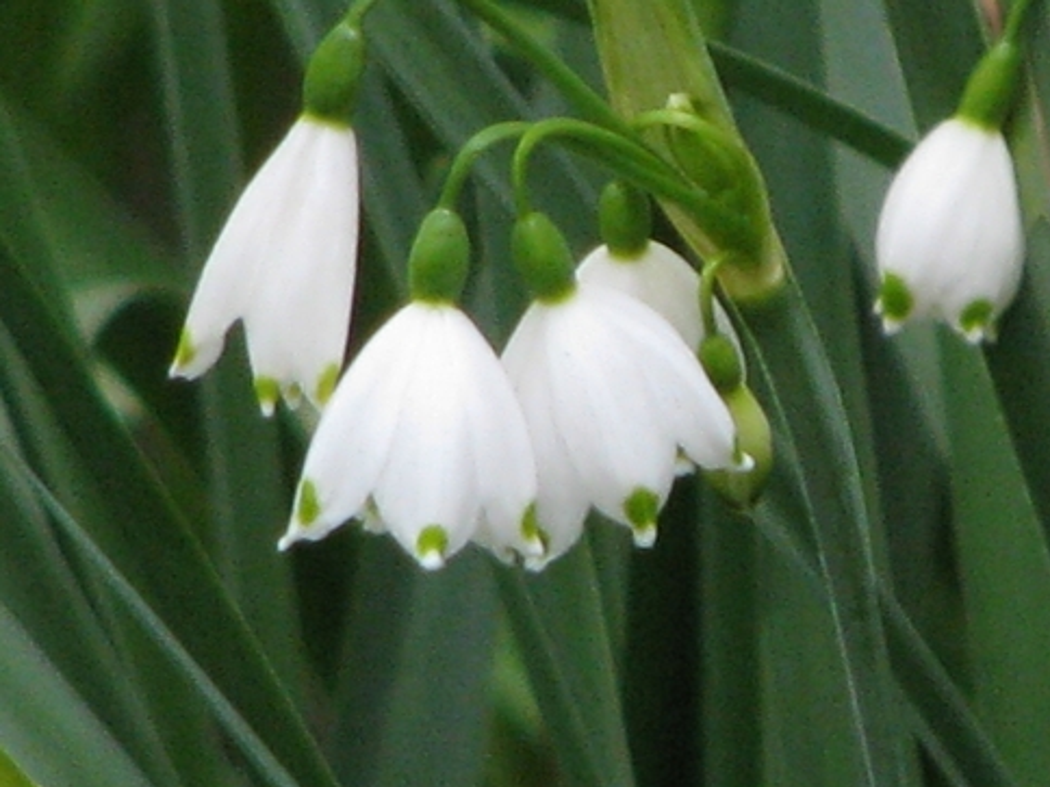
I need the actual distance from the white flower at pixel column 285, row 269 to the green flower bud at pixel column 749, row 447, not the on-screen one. 3 centimetres
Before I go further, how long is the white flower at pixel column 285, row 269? 2 centimetres
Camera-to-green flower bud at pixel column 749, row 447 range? 20 centimetres
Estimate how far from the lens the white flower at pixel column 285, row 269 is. 19 centimetres
